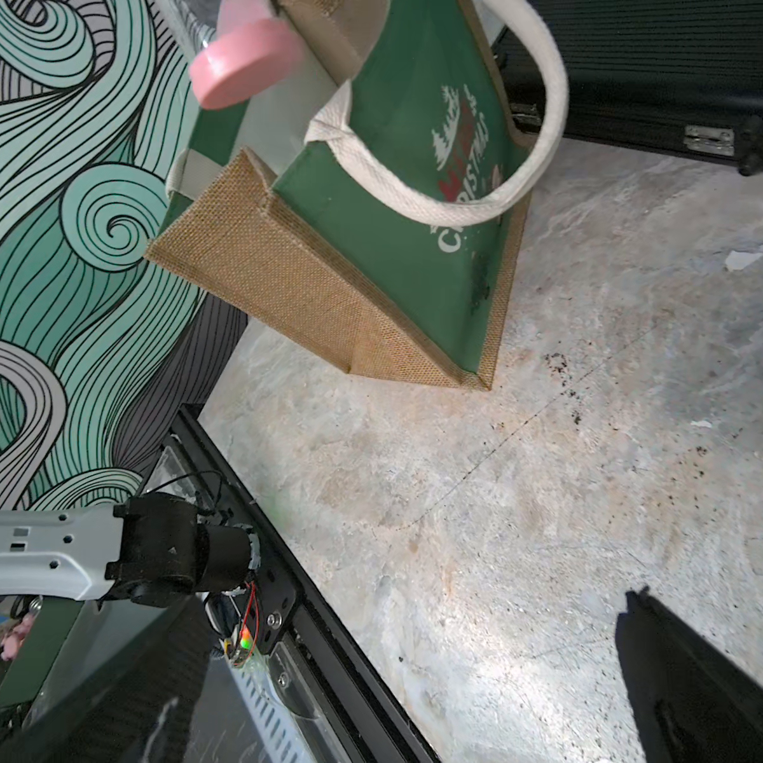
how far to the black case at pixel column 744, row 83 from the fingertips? 36.2 centimetres
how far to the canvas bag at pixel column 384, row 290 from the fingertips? 22.1 centimetres
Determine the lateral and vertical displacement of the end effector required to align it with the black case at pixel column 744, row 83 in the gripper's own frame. right 21.7 centimetres, then up 12.3 centimetres
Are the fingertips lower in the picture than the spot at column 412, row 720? no
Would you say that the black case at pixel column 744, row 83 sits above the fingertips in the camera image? yes
